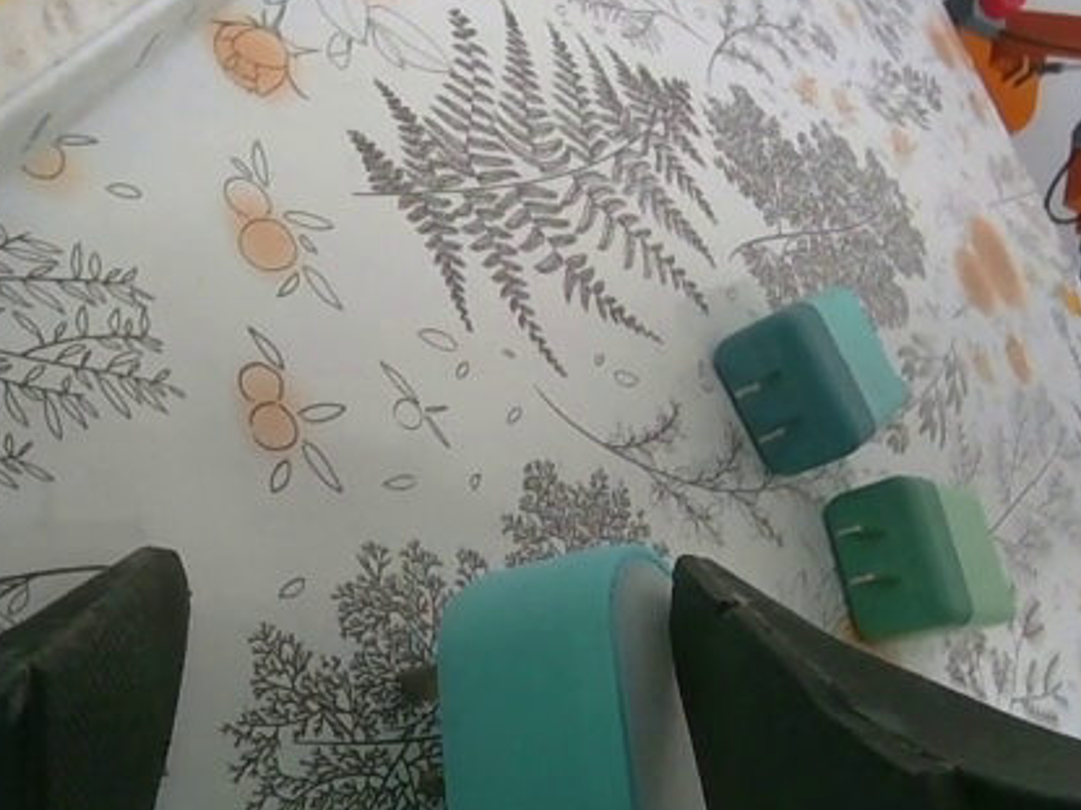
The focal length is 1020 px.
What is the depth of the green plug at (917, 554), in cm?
26.0
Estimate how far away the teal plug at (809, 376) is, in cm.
26.3
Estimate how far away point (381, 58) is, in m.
0.23
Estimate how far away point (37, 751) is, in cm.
9.5
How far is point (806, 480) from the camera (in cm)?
28.7
